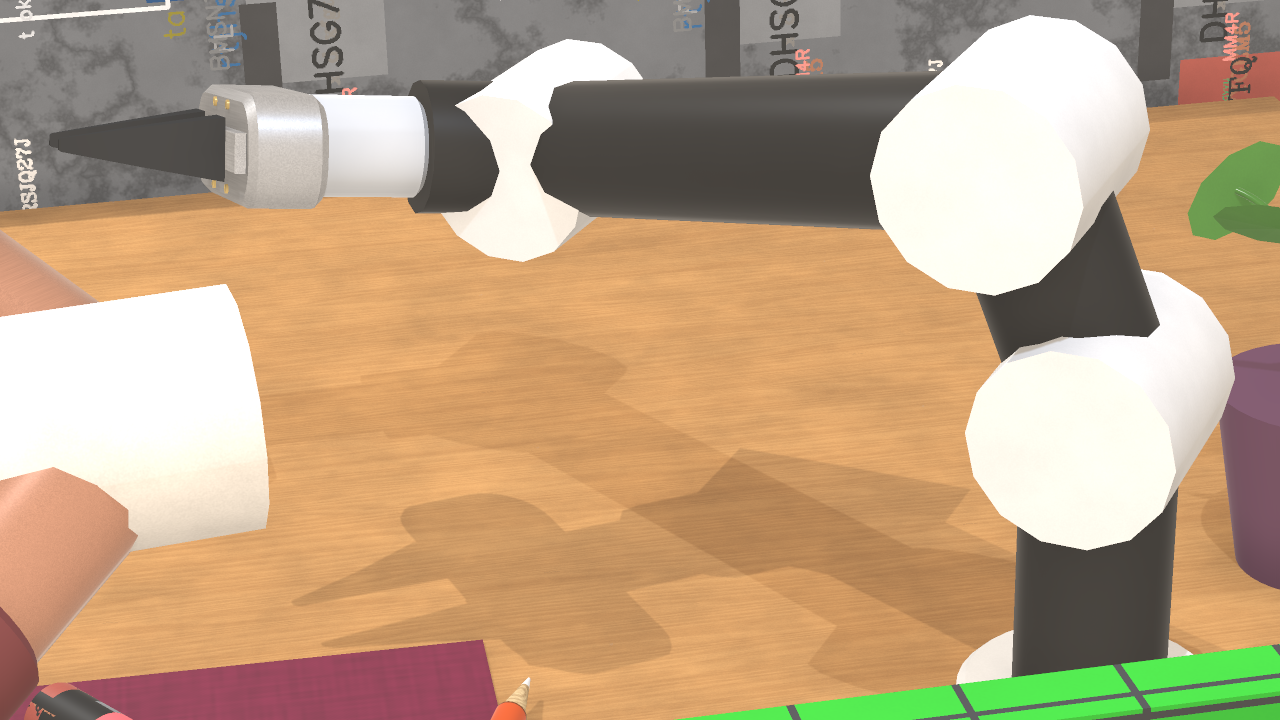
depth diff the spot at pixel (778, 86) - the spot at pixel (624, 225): -0.6 meters
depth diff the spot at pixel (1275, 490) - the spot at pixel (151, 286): -0.4 meters
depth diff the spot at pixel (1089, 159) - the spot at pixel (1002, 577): -0.3 meters
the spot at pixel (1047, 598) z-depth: 1.2 meters
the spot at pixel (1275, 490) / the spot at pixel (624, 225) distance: 0.6 meters
